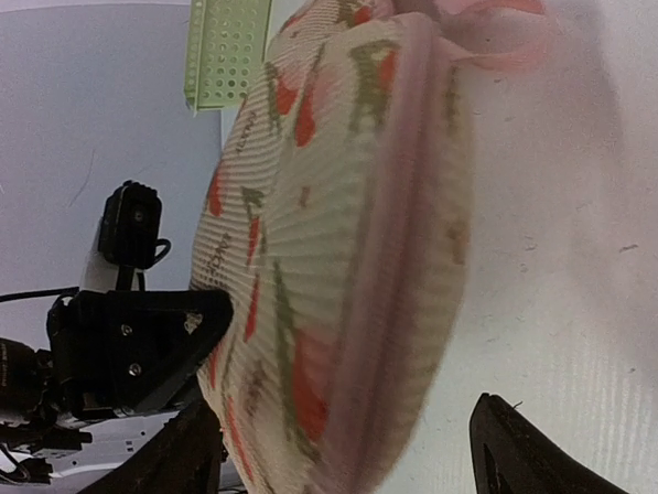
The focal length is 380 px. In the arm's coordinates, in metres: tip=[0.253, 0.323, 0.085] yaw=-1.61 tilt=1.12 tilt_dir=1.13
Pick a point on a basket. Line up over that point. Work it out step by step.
Basket: pixel (230, 31)
Spot straight below the gripper: (543, 343)
Error right in the picture ≈ -0.358 m
Error up in the picture ≈ 0.264 m
Picture right, in the arm's axes = (cos(yaw), sin(yaw)) = (cos(-1.61), sin(-1.61)) = (-0.039, -0.999)
Picture up, in the arm's axes = (-sin(yaw), cos(yaw)) = (0.999, -0.039)
Move = error right * picture right + error up * picture up = -0.358 * (-0.039, -0.999) + 0.264 * (0.999, -0.039) = (0.278, 0.347) m
Goal = tip + move = (0.253, 0.323) + (0.278, 0.347) = (0.531, 0.670) m
Length of the move = sqrt(0.278^2 + 0.347^2) = 0.445 m
Lined up to begin with (within 0.02 m)? 0.445 >= 0.02, so no
